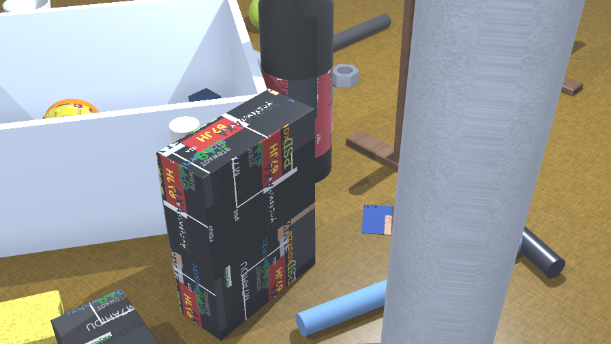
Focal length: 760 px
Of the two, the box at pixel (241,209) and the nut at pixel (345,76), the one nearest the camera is the box.
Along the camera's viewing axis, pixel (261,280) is 783 millimeters out.
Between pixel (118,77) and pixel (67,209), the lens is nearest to pixel (67,209).
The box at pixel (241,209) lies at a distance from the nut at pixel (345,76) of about 511 millimeters.
